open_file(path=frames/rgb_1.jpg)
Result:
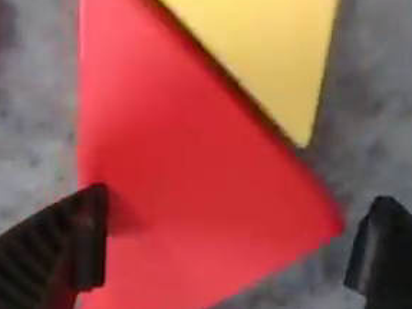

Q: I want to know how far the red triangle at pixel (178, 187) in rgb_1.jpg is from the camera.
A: 11.7 cm.
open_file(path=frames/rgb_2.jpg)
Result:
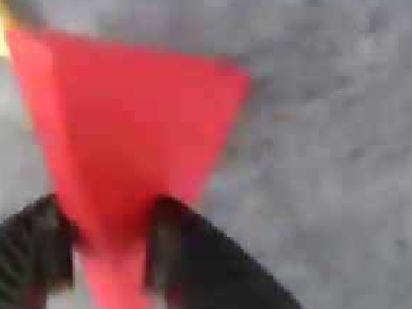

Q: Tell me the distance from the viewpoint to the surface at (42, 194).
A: 14.2 cm.
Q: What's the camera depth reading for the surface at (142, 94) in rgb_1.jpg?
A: 10.7 cm.
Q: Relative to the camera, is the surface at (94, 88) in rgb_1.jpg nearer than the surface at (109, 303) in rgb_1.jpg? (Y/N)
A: Y.
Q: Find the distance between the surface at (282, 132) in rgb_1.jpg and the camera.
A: 11.7 cm.
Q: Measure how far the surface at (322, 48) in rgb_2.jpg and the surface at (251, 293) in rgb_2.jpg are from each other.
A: 5.5 cm.
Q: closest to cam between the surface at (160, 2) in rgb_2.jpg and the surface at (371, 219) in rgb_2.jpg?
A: The surface at (160, 2) in rgb_2.jpg.
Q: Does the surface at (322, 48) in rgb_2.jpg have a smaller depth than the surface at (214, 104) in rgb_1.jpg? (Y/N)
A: N.
